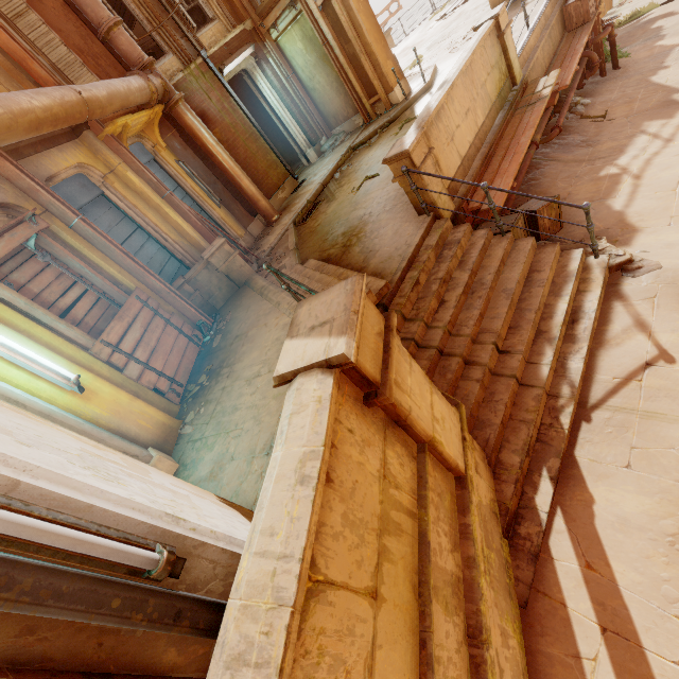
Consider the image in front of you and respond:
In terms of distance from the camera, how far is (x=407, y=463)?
2.35 metres

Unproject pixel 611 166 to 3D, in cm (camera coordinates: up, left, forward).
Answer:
(365, -573, 714)

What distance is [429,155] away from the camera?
5.53 metres

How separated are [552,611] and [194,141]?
12.7 metres

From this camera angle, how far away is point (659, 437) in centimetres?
352

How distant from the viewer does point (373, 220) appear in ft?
23.8

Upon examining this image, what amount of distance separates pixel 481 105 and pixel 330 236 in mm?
4056

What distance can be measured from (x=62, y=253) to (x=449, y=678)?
21.9 feet

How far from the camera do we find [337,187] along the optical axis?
10.2 metres

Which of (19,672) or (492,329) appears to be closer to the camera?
(19,672)

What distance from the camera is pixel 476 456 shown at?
365cm

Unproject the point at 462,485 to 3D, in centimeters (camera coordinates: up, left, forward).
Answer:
(-122, -103, 285)

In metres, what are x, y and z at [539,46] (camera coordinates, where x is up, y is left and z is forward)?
(7.39, -5.03, 8.55)

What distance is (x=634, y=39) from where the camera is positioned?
1223 centimetres

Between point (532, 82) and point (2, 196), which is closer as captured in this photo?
point (2, 196)

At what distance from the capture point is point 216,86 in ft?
34.6

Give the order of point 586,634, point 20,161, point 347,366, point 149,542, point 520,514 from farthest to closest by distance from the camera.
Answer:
point 20,161, point 520,514, point 586,634, point 347,366, point 149,542

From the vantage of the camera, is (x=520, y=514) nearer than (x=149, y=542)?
No

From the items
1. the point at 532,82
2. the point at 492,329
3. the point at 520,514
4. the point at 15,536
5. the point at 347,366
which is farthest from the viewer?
the point at 532,82

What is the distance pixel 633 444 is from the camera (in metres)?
3.60

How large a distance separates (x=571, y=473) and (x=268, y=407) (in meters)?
3.48

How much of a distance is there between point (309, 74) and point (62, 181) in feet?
31.7

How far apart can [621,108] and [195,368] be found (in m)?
12.3
